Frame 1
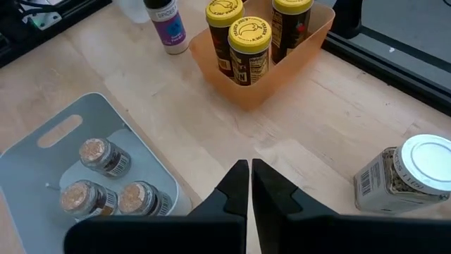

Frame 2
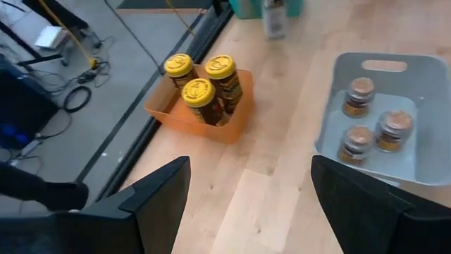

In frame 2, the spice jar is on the right.
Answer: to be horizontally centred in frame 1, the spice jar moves right.
